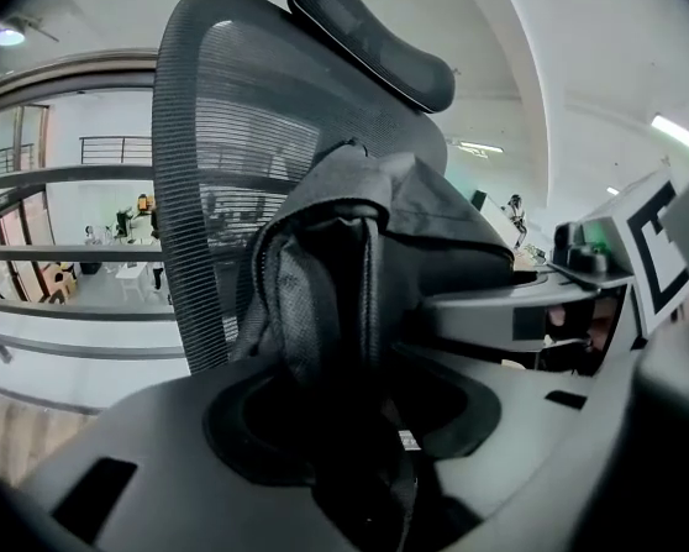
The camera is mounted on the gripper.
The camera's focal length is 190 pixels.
### Is the surface at (x=474, y=109) farther from the camera than the surface at (x=337, y=129)?
Yep

### What's the as-the-crow-flies distance from the surface at (x=474, y=109) to the surface at (x=337, y=129)? Reply in plain English.
Roughly 193.4 inches in a straight line.

### Work out which of the surface at (x=417, y=298) and the surface at (x=463, y=334) is closer to the camera. Reply in plain English.
The closer one is the surface at (x=463, y=334).

### For this image, is the camera closer to the surface at (x=443, y=322) or not, when compared with the surface at (x=406, y=187)?
Yep

### Depth estimate for the surface at (x=190, y=238), please. Reply in plain English.
5.0 inches.

### What is the Euclidean distance between the surface at (x=190, y=238) and the surface at (x=406, y=187)? Reply in plain English.
The distance is about 7.3 inches.

